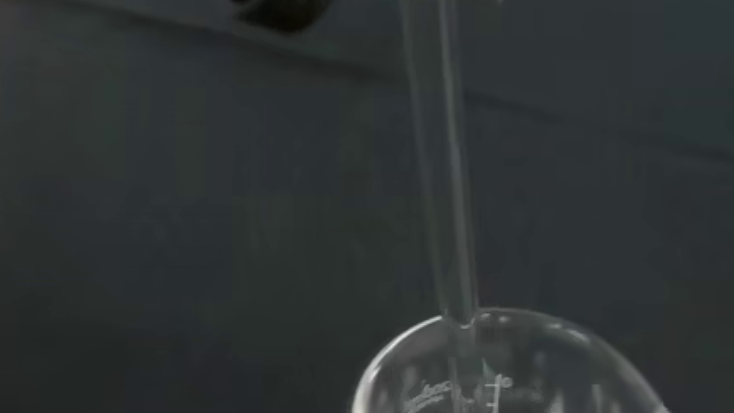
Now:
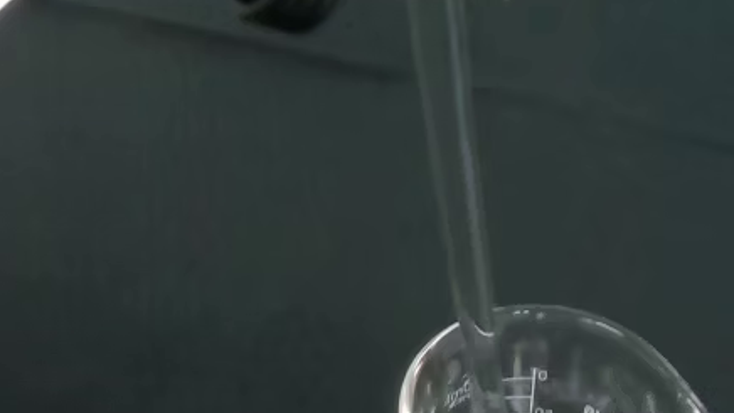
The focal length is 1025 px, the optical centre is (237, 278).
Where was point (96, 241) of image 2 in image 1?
[57, 236]
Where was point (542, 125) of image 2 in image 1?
[519, 128]
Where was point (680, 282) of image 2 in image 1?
[655, 291]
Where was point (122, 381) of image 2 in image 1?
[77, 381]
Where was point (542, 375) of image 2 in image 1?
[507, 381]
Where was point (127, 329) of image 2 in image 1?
[84, 327]
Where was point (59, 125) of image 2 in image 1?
[25, 116]
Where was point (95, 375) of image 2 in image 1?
[49, 374]
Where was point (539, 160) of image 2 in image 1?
[514, 164]
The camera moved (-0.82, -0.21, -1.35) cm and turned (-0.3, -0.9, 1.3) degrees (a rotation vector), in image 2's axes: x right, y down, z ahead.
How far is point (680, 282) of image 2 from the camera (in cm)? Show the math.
In image 1: (655, 291)
Lens distortion: small
With the camera's turn undone = (655, 291) rotated by (0.3, 0.9, -1.3) degrees = (674, 276)
Shift in x = 674 − 680 = -6 px, too small to triangulate
Depth ≈ 38.9 cm
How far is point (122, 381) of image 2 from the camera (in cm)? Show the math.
In image 1: (77, 381)
Lens distortion: small
With the camera's turn undone = (77, 381) rotated by (0.3, 0.9, -1.3) degrees = (96, 379)
Shift in x = 96 − 122 = -26 px
Pixels from centre = 96 − 237 = -141 px
Depth = (focal length × move right − pixels from centre × move ahead) ÷ shift = (1025 × (-0.82) − (-141) × (-1.35)) ÷ (-26) = (-840.5 − 190.35) ÷ (-26) = -1030.85 ÷ (-26) = 39.6 cm
